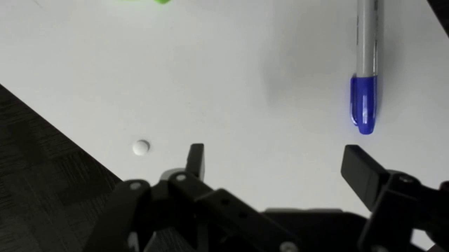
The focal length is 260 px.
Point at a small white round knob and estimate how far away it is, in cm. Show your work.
Position in the image: (140, 147)
Endpoints: (132, 147), (150, 147)
Apparent size = 150 - 132 = 18 px
Physical size ~ 1.5 cm
Depth = focal length * physical size / apparent size = 260 * 1.5 / 18 = 21.7 cm
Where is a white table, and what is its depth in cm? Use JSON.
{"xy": [225, 87], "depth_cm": 21.7}
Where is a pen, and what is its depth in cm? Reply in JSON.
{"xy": [366, 70], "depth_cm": 21.4}
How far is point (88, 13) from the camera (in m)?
0.191
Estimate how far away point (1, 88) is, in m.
0.753
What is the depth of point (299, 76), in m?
0.223
